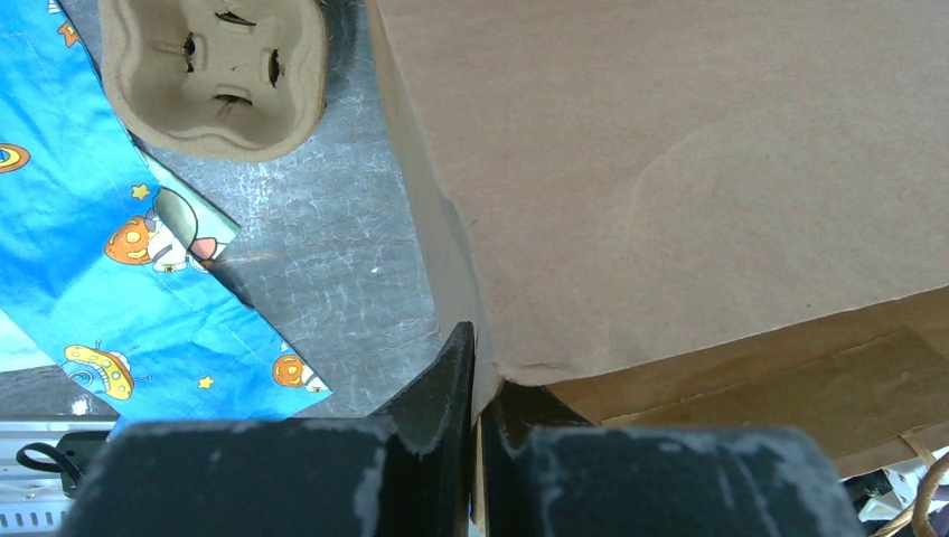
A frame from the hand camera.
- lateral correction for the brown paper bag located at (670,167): Right: 5.9 centimeters.
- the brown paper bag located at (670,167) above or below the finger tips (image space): Above.
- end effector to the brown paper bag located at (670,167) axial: 3.4 centimeters.
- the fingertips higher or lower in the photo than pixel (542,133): Lower.
